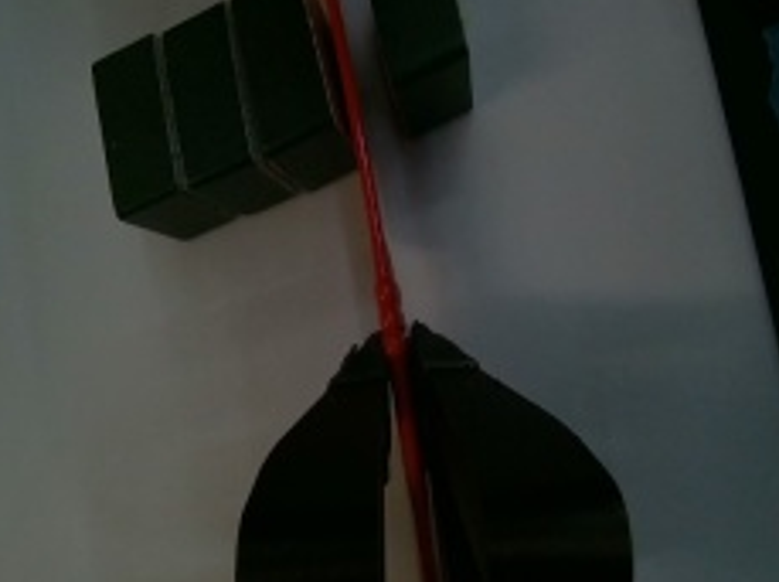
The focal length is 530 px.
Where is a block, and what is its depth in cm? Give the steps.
Pixel: (420, 39)
Endpoints: (374, 20), (457, 4)
Apparent size = sqrt((457 - 374)**2 + (20 - 4)**2) = 85 px
True size ~ 2.2 cm
Distance = focal length * true size / apparent size = 530 * 2.2 / 85 = 13.7 cm
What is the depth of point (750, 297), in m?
0.16
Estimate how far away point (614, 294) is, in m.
0.17
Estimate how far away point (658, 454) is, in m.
0.16
